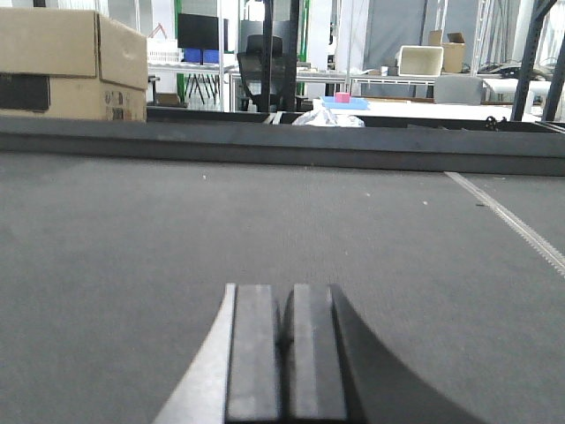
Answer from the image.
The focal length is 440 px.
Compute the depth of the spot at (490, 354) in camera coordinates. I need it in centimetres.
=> 35.6
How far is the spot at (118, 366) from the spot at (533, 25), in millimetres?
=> 1943
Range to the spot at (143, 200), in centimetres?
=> 68.3
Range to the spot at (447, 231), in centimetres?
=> 60.1
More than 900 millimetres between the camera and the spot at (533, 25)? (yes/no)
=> yes
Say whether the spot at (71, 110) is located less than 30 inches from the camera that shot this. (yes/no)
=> no
